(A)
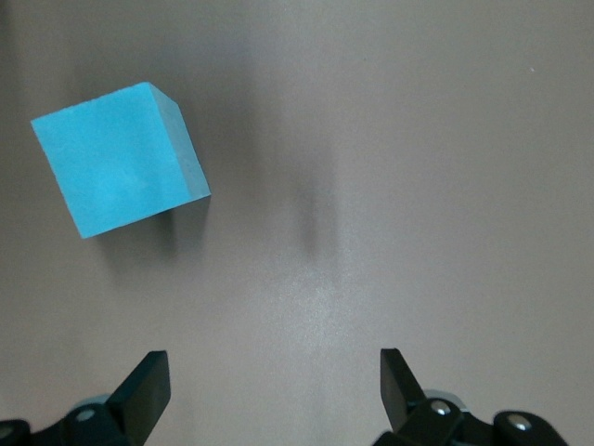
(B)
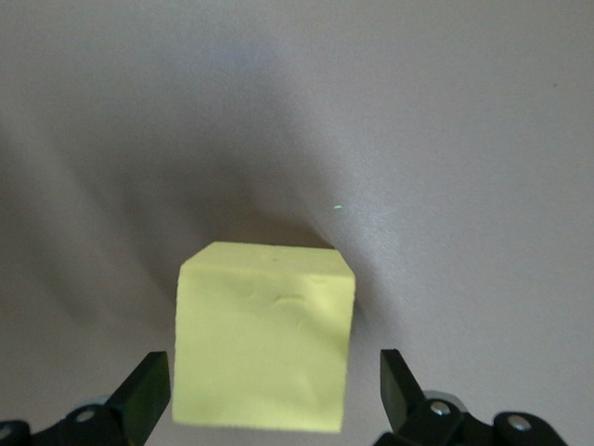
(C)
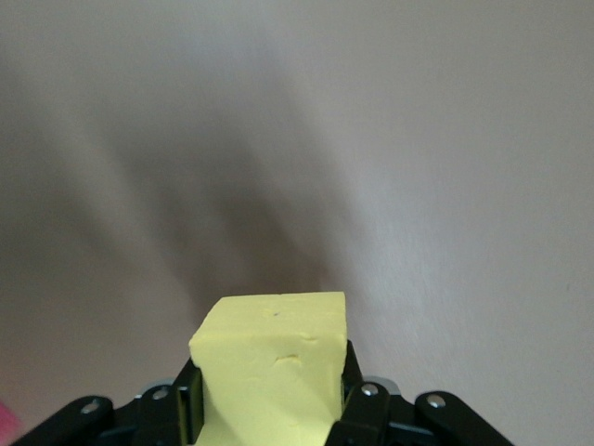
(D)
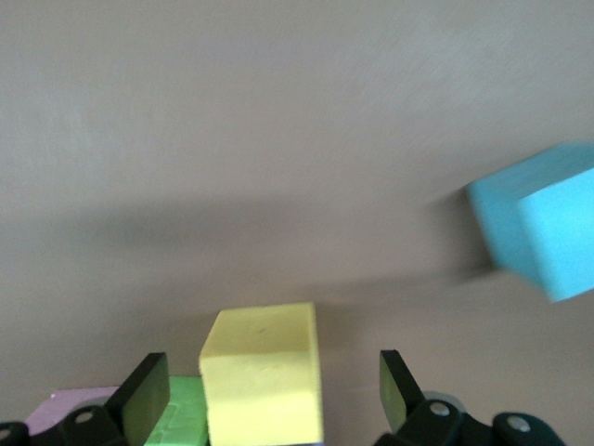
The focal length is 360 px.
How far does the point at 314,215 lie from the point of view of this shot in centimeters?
23.4 centimetres
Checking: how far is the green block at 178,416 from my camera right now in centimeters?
21.5 centimetres
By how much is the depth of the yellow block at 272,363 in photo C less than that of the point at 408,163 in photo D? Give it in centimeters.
9.4 centimetres
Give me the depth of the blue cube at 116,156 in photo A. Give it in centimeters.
17.3 centimetres
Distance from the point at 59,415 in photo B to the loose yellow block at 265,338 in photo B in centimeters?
14.2 centimetres
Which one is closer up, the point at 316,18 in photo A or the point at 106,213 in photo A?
the point at 106,213 in photo A
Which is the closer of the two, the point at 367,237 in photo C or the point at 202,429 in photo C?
the point at 202,429 in photo C
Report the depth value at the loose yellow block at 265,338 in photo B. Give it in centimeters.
12.1 centimetres
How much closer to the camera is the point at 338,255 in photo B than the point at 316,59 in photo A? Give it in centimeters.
7.0 centimetres
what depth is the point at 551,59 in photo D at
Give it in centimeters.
21.2 centimetres
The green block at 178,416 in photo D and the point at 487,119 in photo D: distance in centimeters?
26.2 centimetres
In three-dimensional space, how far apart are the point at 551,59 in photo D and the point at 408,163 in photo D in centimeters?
10.2 centimetres
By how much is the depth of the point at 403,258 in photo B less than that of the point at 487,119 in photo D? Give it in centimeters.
4.2 centimetres
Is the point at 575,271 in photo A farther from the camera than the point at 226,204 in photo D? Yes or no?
yes
